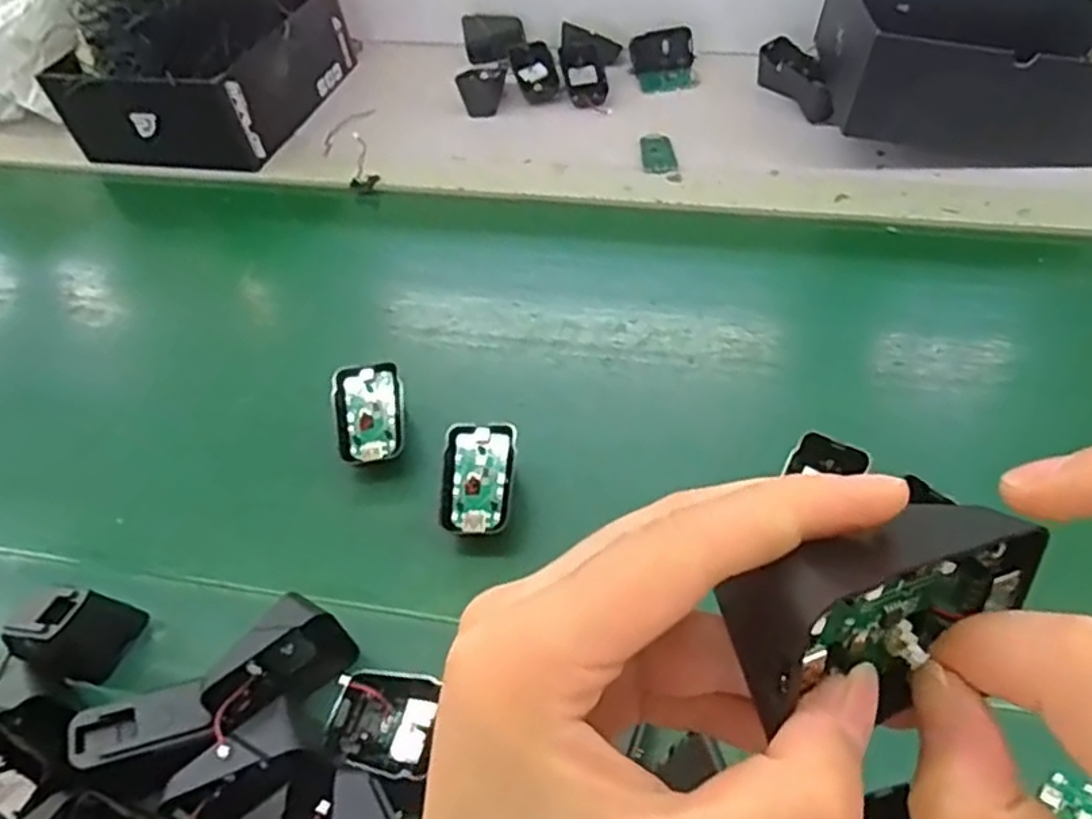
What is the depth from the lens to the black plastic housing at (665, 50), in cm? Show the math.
Edges: (628, 54), (692, 45)
True span parallel to the image plane ≈ 6.9 cm
Span in the image = sqrt((692 - 628)^2 + (54 - 45)^2) = 65 px
Focal length ≈ 780 px
Depth = focal length * true span / span in the image = 780 * 6.9 / 65 = 82.8 cm
